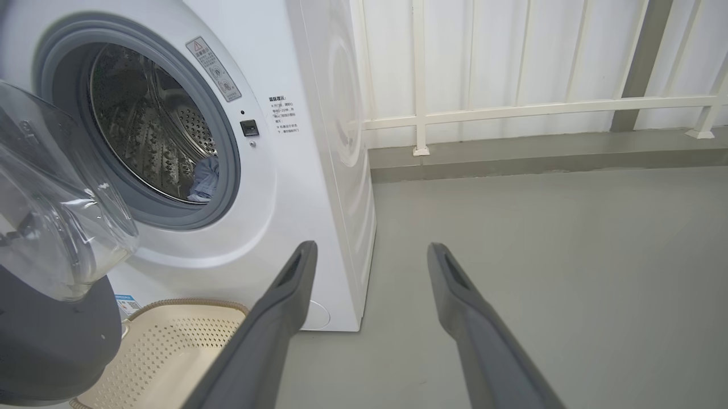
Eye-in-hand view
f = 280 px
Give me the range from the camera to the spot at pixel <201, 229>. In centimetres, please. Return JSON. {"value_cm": 49.4}
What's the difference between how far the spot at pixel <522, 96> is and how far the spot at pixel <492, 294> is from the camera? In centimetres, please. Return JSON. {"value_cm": 45.5}
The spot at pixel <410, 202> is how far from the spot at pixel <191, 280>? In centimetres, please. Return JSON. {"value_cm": 72.2}
